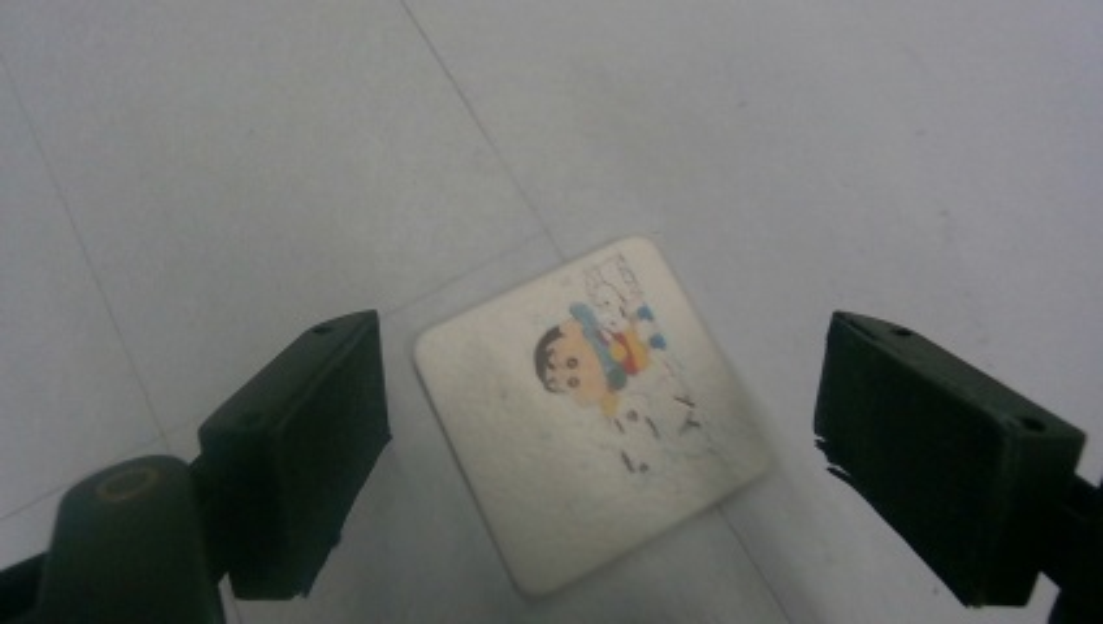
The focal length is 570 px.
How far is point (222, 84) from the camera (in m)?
0.14
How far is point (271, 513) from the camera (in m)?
0.06
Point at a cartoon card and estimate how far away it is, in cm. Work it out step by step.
Location: (591, 406)
Edge pixels: (465, 472), (720, 352)
Apparent span = √((720 - 465)² + (472 - 352)²) = 282 px
True span ≈ 5.8 cm
Distance = focal length · true span / apparent span = 570 · 5.8 / 282 = 11.7 cm
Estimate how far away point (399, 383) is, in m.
0.12
